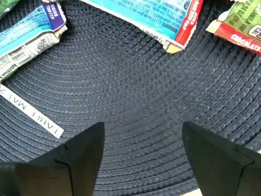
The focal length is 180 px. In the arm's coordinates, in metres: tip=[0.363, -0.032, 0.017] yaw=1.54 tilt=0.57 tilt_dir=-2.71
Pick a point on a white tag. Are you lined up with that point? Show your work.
White tag: at (29, 111)
Going straight down, the gripper lands at: (150, 130)
Offset right in the image: about -0.110 m
Offset up in the image: about 0.016 m
Image right, in the arm's axes = (cos(yaw), sin(yaw)) = (cos(1.54), sin(1.54)) = (0.031, 1.000)
Image up, in the arm's axes = (-sin(yaw), cos(yaw)) = (-1.000, 0.031)
Move = offset right * image right + offset up * image up = -0.110 * (0.031, 1.000) + 0.016 * (-1.000, 0.031) = (-0.019, -0.110) m
New position = tip + move = (0.363, -0.032) + (-0.019, -0.110) = (0.344, -0.142) m
Distance to move = sqrt((-0.019)^2 + (-0.110)^2) = 0.112 m
Lined up (within 0.02 m)? 0.112 >= 0.02, so no
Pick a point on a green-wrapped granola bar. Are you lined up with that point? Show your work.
Green-wrapped granola bar: at (249, 24)
Going straight down, the gripper lands at: (150, 130)
Offset right in the image: about 0.069 m
Offset up in the image: about 0.069 m
Image right, in the arm's axes = (cos(yaw), sin(yaw)) = (cos(1.54), sin(1.54)) = (0.031, 1.000)
Image up, in the arm's axes = (-sin(yaw), cos(yaw)) = (-1.000, 0.031)
Move = offset right * image right + offset up * image up = 0.069 * (0.031, 1.000) + 0.069 * (-1.000, 0.031) = (-0.067, 0.071) m
New position = tip + move = (0.363, -0.032) + (-0.067, 0.071) = (0.296, 0.039) m
Distance to move = sqrt((-0.067)^2 + 0.071^2) = 0.098 m
Lined up (within 0.02 m)? 0.098 >= 0.02, so no
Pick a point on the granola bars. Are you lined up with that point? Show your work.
Granola bars: at (162, 15)
Going straight down, the gripper lands at: (150, 130)
Offset right in the image: about 0.013 m
Offset up in the image: about 0.078 m
Image right, in the arm's axes = (cos(yaw), sin(yaw)) = (cos(1.54), sin(1.54)) = (0.031, 1.000)
Image up, in the arm's axes = (-sin(yaw), cos(yaw)) = (-1.000, 0.031)
Move = offset right * image right + offset up * image up = 0.013 * (0.031, 1.000) + 0.078 * (-1.000, 0.031) = (-0.078, 0.015) m
New position = tip + move = (0.363, -0.032) + (-0.078, 0.015) = (0.285, -0.017) m
Distance to move = sqrt((-0.078)^2 + 0.015^2) = 0.079 m
Lined up (within 0.02 m)? 0.079 >= 0.02, so no
